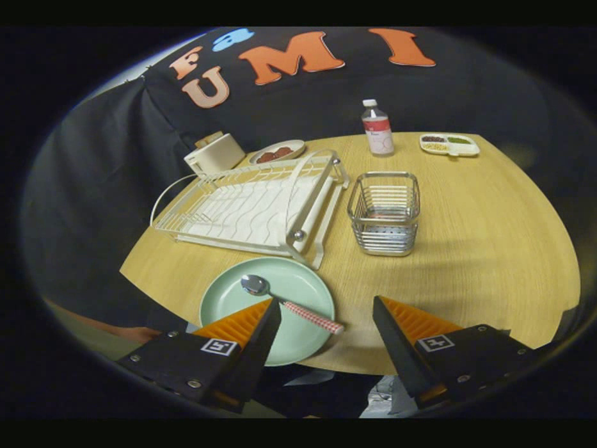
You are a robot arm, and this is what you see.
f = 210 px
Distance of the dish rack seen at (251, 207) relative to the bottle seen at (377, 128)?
14 inches

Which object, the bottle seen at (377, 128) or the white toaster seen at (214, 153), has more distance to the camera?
the white toaster

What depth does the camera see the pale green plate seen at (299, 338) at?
9 inches

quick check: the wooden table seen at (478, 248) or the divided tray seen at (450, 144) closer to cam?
the wooden table

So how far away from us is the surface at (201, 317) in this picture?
11 inches

